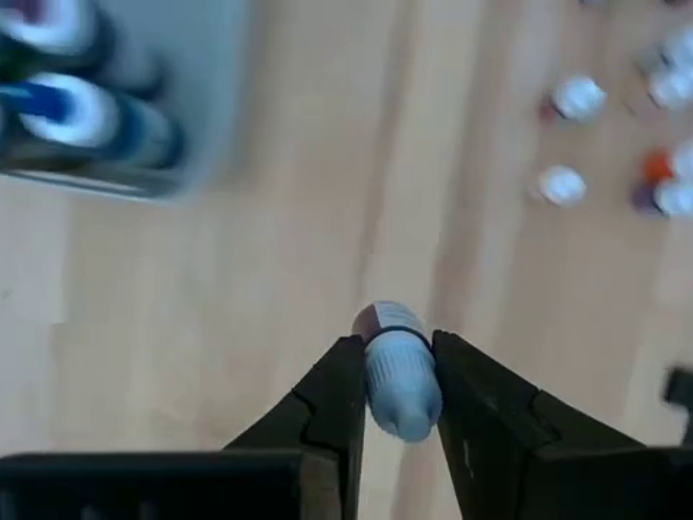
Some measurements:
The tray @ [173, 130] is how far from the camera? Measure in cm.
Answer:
27.0 centimeters or so.
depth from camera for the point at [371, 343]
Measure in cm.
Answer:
That's 10.3 centimeters.
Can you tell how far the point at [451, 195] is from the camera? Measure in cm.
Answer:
It's 28.9 centimeters away.
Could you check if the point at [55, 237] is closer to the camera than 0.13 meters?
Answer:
No
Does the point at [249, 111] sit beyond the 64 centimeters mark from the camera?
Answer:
No
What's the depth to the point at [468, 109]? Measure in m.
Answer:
About 0.282 meters from the camera.
